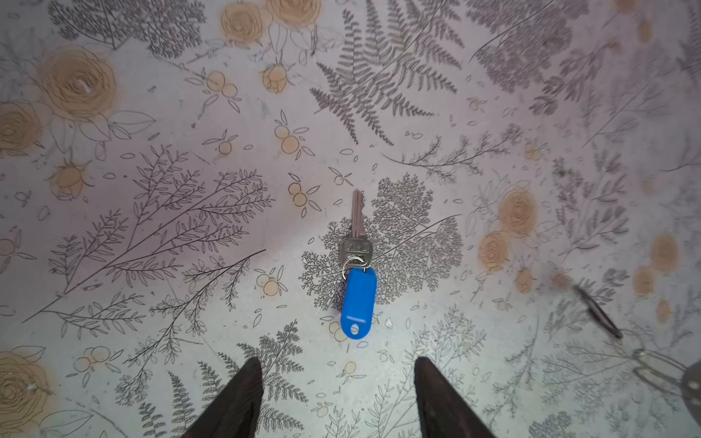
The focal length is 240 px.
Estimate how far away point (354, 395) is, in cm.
18.1
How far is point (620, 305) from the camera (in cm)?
23.7
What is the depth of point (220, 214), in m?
0.164
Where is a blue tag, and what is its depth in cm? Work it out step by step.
Location: (361, 286)
Edge pixels: (344, 300), (373, 305)
Apparent size = √((373 − 344)² + (305 − 300)²) = 29 px
Real size ≈ 2.1 cm
Distance from the camera = focal length × real size ÷ apparent size = 240 × 2.1 ÷ 29 = 17.4 cm
